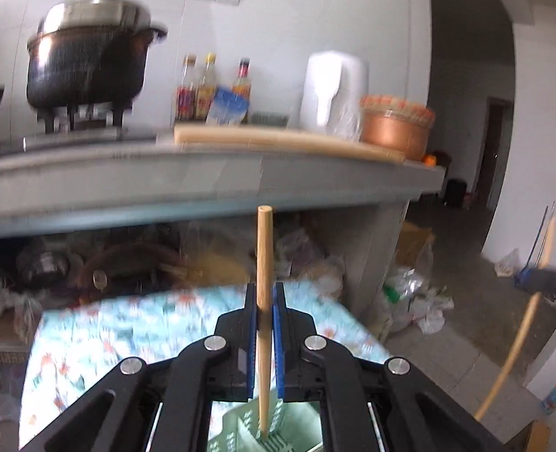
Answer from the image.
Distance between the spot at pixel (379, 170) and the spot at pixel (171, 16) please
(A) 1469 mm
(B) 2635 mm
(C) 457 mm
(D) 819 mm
(D) 819 mm
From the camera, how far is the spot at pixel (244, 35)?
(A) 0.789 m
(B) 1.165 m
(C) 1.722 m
(A) 0.789 m
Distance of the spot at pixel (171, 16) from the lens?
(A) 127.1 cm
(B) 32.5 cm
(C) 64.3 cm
(C) 64.3 cm
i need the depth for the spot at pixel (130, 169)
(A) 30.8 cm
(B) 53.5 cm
(A) 30.8 cm
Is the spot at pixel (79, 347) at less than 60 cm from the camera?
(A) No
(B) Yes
(B) Yes
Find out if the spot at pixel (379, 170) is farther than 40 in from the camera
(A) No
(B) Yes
(A) No
